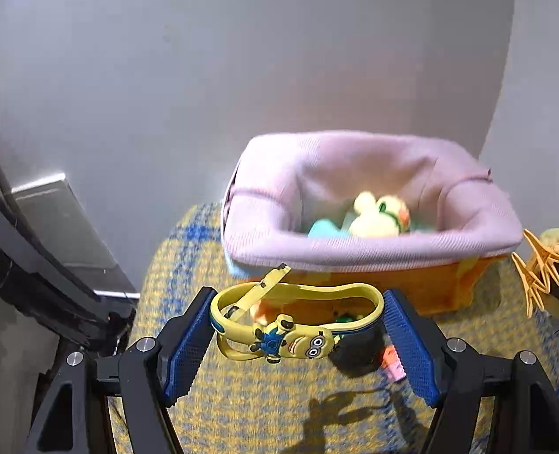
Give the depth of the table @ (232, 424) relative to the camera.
Roughly 22.2 cm.
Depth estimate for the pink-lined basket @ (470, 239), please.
Roughly 19.1 cm.
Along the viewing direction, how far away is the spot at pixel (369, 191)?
Roughly 35.7 cm.
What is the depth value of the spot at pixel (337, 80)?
Roughly 36.2 cm.
